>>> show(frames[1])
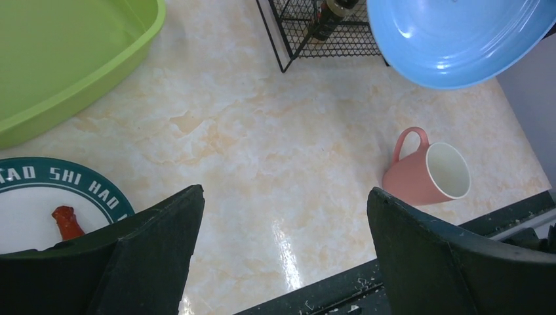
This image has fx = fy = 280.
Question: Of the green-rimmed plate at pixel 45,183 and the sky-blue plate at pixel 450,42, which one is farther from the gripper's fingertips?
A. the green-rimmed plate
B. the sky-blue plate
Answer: A

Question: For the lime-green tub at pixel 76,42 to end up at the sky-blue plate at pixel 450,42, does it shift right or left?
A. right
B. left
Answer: A

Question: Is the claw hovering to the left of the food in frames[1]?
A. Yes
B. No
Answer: B

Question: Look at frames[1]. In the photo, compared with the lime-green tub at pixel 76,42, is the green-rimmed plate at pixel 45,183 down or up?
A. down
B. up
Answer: A

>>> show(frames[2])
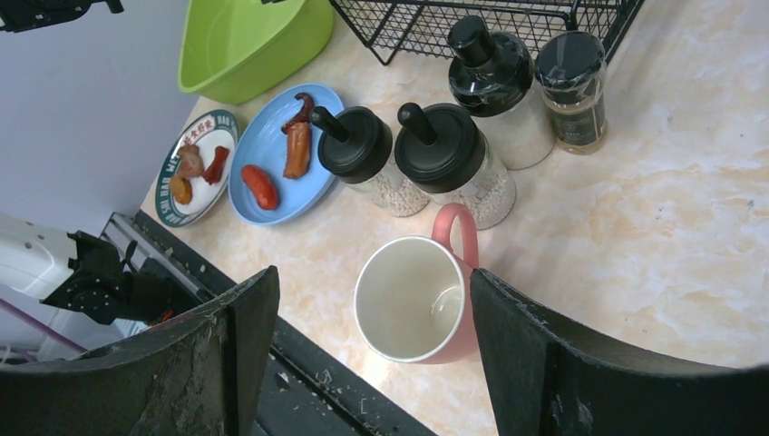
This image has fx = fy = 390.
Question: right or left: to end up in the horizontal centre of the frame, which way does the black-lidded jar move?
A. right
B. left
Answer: B

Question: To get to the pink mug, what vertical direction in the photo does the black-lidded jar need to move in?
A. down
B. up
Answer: A

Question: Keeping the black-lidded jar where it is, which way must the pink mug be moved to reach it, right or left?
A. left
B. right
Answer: B

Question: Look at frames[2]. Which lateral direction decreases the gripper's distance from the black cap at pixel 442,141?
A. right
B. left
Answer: A

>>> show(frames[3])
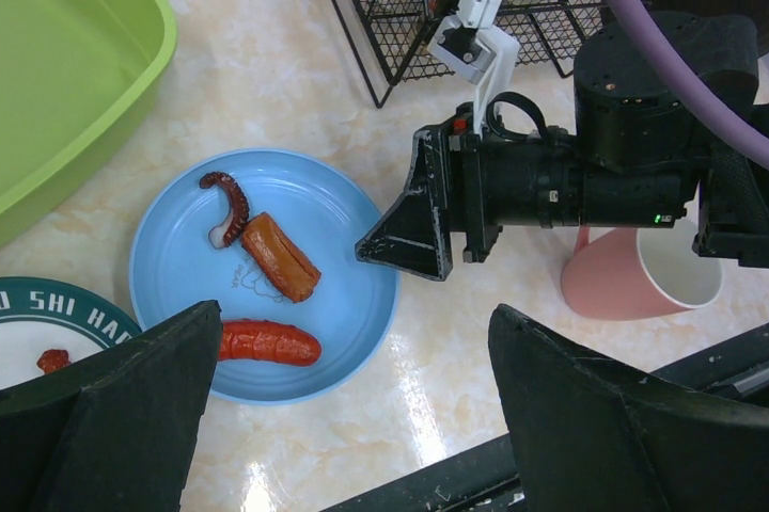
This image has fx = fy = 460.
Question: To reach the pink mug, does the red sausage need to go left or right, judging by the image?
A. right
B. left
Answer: A

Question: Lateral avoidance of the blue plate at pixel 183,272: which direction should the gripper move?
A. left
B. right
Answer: B

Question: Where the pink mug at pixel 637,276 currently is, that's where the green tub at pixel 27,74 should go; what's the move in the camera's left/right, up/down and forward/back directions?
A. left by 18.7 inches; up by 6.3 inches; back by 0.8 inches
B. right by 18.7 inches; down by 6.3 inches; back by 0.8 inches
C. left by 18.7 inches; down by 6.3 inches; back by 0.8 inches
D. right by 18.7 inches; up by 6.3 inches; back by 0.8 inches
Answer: B

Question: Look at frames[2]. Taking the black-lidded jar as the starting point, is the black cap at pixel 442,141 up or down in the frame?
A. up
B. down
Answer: B

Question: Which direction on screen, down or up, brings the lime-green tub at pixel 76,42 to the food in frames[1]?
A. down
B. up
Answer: A

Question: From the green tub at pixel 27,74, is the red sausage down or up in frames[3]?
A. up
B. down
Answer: B

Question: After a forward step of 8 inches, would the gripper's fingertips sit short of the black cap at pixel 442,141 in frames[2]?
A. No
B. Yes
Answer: A

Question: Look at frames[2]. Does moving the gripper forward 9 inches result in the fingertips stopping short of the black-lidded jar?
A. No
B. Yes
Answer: A

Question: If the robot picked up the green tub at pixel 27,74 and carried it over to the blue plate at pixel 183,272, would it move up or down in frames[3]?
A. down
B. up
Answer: A

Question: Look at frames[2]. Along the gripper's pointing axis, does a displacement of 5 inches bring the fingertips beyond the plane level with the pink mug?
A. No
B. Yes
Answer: B

